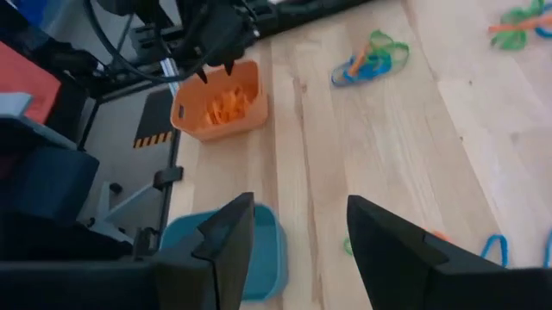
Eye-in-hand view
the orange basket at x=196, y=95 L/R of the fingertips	Left.
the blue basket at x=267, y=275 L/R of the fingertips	Left.
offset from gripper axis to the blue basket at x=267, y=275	2.1 centimetres to the left, 19.7 centimetres down.
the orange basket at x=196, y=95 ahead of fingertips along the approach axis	40.1 centimetres.
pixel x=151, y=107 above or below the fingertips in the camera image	Above.
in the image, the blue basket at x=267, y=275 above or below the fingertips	Below.
